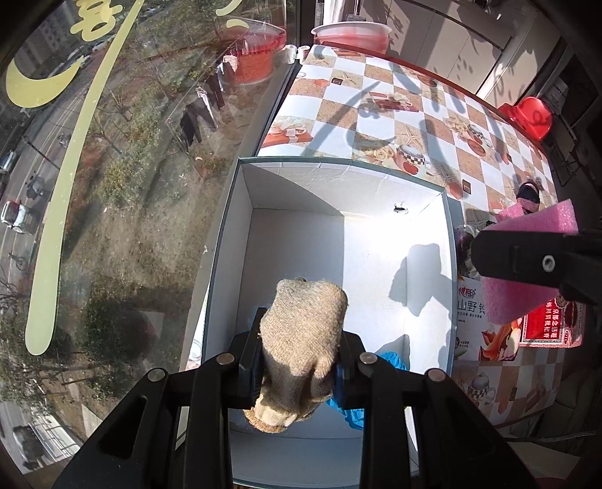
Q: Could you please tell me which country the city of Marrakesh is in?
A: Morocco
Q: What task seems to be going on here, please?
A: Moving a knit item into or out of a box
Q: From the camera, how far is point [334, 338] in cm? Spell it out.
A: Eight centimetres
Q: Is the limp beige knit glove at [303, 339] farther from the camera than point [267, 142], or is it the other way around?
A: Point [267, 142]
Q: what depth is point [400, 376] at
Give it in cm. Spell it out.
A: Seven centimetres
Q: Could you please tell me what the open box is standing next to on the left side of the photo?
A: A window
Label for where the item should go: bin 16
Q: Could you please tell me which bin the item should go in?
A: Bin 16
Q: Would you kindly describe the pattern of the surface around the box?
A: Brown and white checks with food pictures
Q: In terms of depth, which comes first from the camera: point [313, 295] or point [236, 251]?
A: Point [313, 295]
